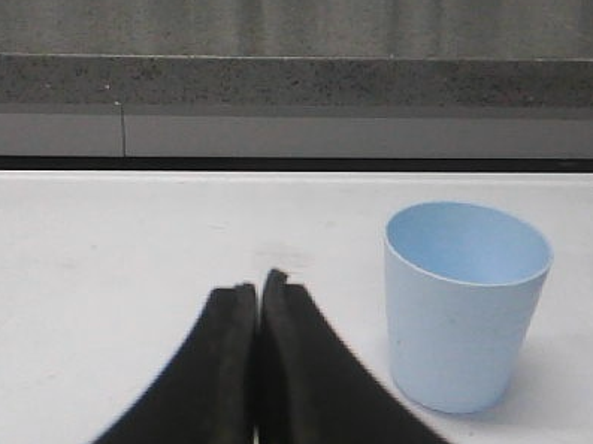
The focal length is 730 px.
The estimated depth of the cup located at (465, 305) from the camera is 32.5 centimeters.
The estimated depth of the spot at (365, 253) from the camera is 49.4 centimeters.
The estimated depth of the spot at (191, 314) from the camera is 42.7 centimeters.
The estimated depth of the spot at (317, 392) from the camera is 8.6 centimeters.
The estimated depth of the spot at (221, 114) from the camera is 57.5 centimeters.
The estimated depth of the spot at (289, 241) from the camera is 50.3 centimeters.
